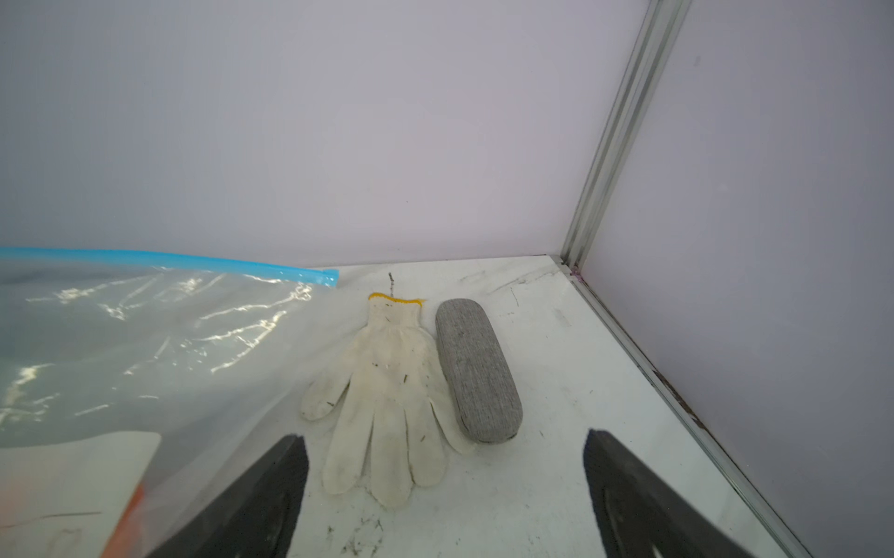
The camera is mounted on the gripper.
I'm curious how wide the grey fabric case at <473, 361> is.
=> Looks like 6 centimetres.
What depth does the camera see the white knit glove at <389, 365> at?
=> Roughly 33 centimetres from the viewpoint.
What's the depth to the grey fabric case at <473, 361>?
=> About 31 centimetres from the camera.
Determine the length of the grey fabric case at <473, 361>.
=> Probably 15 centimetres.
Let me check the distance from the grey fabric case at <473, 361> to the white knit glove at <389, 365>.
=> Close to 9 centimetres.
